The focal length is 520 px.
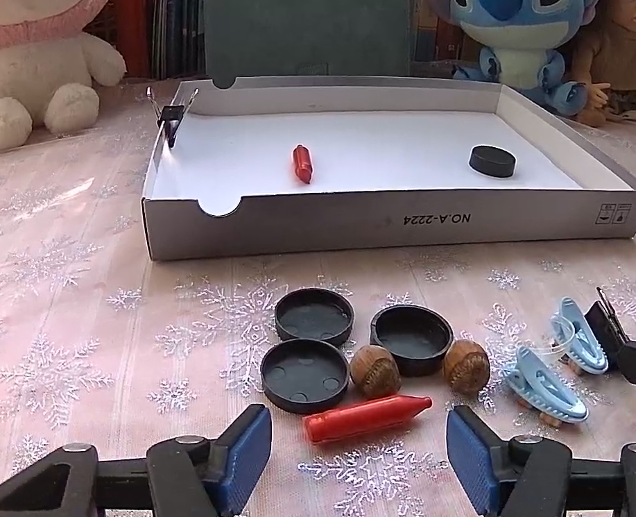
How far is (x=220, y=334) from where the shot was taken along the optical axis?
0.21 m

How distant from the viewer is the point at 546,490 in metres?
0.07

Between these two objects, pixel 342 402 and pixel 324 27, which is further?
pixel 324 27

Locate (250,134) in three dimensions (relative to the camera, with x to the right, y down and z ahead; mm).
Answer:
(-53, -96, 394)

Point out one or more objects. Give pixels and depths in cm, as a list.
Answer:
- black cap [492, 159]: 35.0 cm
- doll [630, 33]: 49.6 cm
- grey cardboard tray [387, 217]: 25.9 cm

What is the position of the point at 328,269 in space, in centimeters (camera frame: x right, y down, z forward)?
(0.5, 0.5, 25.5)

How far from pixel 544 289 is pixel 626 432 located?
9.3cm

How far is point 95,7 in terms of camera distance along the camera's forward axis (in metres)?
0.40

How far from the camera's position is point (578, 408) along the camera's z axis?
0.17 m

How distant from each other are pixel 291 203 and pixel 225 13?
0.33 m

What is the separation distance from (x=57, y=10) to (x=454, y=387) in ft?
1.40

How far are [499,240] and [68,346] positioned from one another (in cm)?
22.8

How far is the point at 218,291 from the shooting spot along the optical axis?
0.780 ft

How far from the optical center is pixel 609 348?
19.4 cm

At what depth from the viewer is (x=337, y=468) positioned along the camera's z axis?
0.16 m

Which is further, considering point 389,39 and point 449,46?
point 449,46

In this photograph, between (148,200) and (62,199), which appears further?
(62,199)

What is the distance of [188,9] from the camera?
51.6 cm
